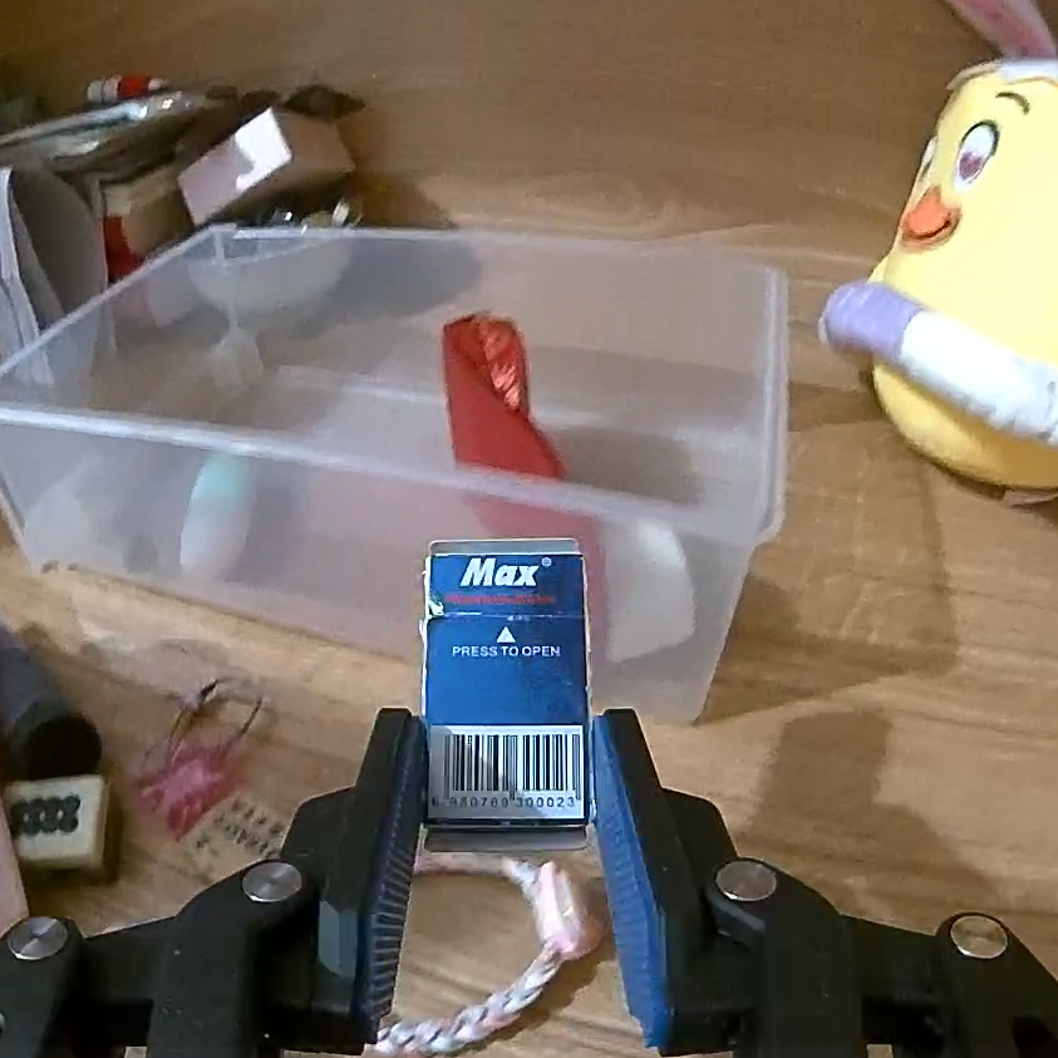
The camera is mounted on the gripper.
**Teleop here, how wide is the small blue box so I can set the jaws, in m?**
0.026 m

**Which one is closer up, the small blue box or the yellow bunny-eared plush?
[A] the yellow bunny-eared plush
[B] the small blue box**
[B]

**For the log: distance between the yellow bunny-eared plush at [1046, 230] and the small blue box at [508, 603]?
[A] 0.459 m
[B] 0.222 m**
[B]

